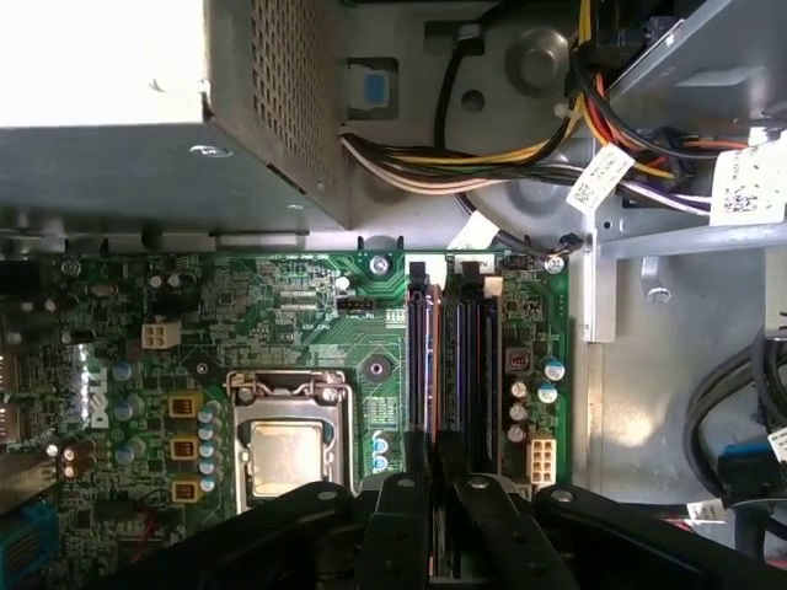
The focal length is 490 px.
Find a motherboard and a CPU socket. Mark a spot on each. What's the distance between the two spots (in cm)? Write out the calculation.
Motherboard: at (189, 387), depth ≈ 20.7 cm
CPU socket: at (293, 414), depth ≈ 20.3 cm
Offset across the image ≈ 4.6 cm
Depth offset = 20.7 - 20.3 = 0.4 cm
Straight-line distance = sqrt(offset across the image^2 + depth offset^2) = sqrt(4.6^2 + 0.4^2) = 4.6 cm
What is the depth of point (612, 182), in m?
0.17
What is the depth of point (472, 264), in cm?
18.7
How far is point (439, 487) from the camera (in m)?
0.13
